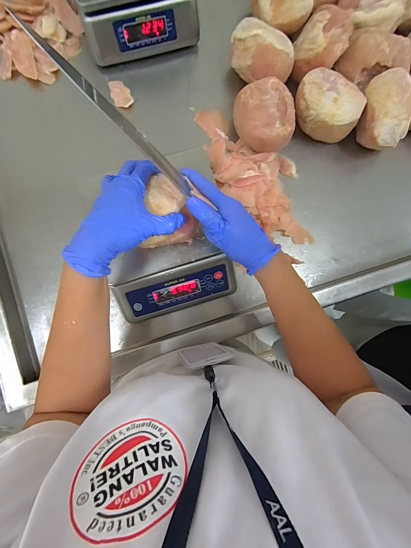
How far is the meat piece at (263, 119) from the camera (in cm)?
54.5
